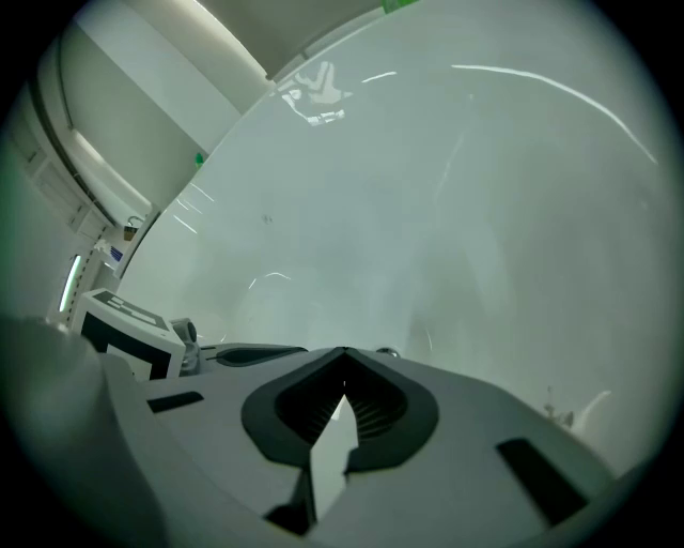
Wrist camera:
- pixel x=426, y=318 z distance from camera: 258 millimetres
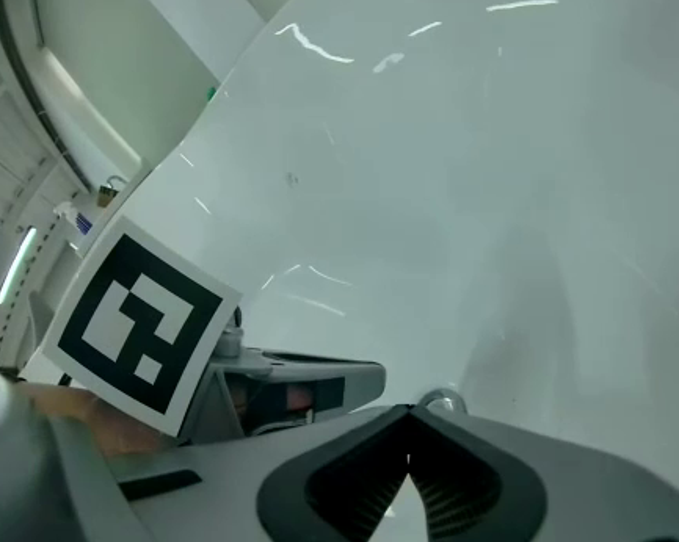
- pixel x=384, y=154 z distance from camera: 253 millimetres
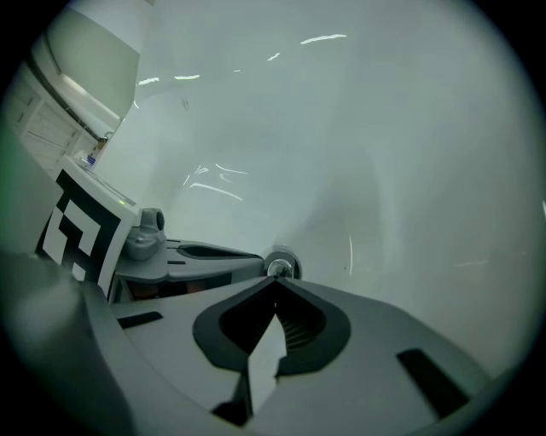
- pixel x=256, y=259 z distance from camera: 135 millimetres
